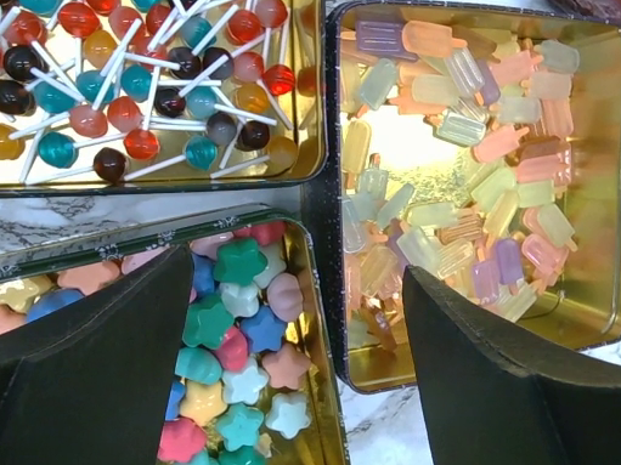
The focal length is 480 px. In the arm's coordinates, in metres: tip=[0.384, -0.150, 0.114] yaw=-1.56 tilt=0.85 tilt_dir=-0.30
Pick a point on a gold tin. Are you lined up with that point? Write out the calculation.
Gold tin: at (585, 312)
Going straight down, the gripper lands at: (252, 250)
Error right in the picture ~ 0.201 m
Error up in the picture ~ -0.049 m
Picture right, in the arm's axes = (cos(yaw), sin(yaw)) = (cos(-1.56), sin(-1.56)) = (0.011, -1.000)
Picture up, in the arm's axes = (-sin(yaw), cos(yaw)) = (1.000, 0.011)
Move = error right * picture right + error up * picture up = 0.201 * (0.011, -1.000) + (-0.049) * (1.000, 0.011) = (-0.047, -0.202) m
Target = tip + move = (0.384, -0.150) + (-0.047, -0.202) = (0.337, -0.352) m
Length of the move = sqrt((-0.047)**2 + (-0.202)**2) = 0.207 m
Lined up (within 0.02 m)? 0.207 >= 0.02, so no
